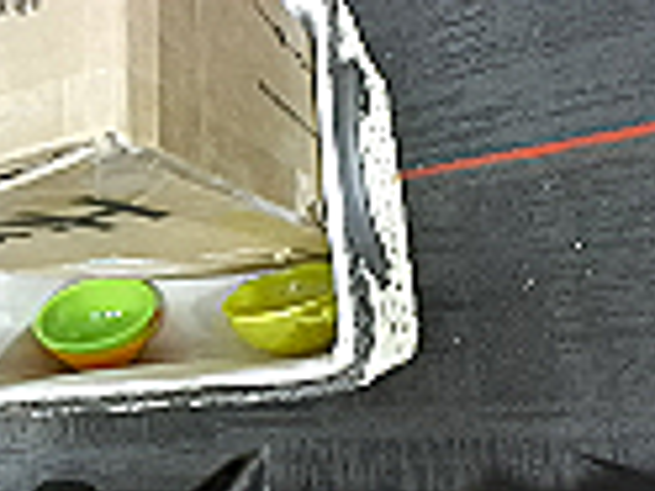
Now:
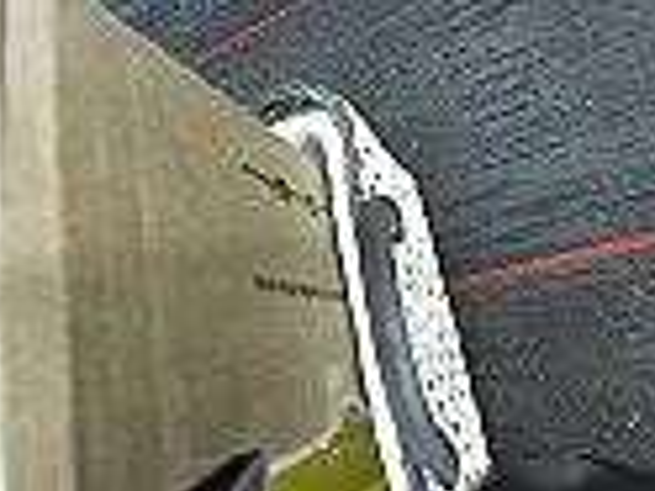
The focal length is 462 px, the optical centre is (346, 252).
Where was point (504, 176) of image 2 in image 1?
[459, 87]
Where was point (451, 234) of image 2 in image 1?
[411, 134]
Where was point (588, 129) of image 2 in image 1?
[531, 53]
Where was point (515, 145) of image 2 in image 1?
[471, 62]
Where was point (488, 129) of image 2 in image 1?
[452, 46]
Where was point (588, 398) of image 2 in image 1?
[498, 268]
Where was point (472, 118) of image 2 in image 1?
[440, 37]
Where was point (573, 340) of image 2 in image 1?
[492, 222]
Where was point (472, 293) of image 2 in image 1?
[421, 182]
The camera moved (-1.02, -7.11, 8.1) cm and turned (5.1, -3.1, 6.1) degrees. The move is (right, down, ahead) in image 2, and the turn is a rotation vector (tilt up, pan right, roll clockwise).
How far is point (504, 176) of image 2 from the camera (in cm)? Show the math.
In image 1: (459, 87)
Lens distortion: small
Without the rotation = (459, 87) rotated by (-5.1, 3.1, -6.1) degrees = (466, 118)
Disparity in y = 118 - 176 = -58 px
Pixels from centre = 118 - 252 = -134 px
Depth = (focal length × move down - pixels from centre × move ahead) / disparity = (462 × (-7.11) - (-134) × 8.1) / (-58) = (-3284.82 - (-1085.4)) / (-58) = -2199.42 / (-58) = 37.9 cm
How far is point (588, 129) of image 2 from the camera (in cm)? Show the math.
In image 1: (531, 53)
Lens distortion: small
Without the rotation = (531, 53) rotated by (-5.1, 3.1, -6.1) degrees = (533, 77)
Disparity in x = 533 - 588 = -55 px
Pixels from centre = 533 - 346 = 187 px
Depth = (focal length × move right - pixels from centre × move ahead) / disparity = (462 × (-1.02) - 187 × 8.1) / (-55) = (-471.24 - 1514.7) / (-55) = -1985.94 / (-55) = 36.1 cm
